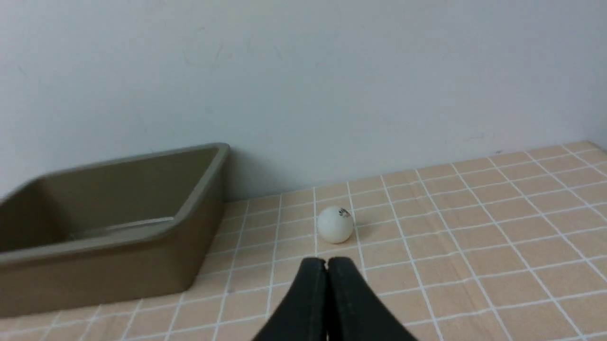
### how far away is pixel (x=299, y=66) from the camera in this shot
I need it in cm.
53.4 cm

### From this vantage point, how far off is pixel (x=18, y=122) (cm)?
57.7 cm

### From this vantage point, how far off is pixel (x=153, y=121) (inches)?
22.7 in

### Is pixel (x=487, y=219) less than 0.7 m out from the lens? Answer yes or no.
yes

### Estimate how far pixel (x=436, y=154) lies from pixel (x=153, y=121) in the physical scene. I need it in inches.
15.3 in

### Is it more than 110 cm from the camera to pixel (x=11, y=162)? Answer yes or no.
no

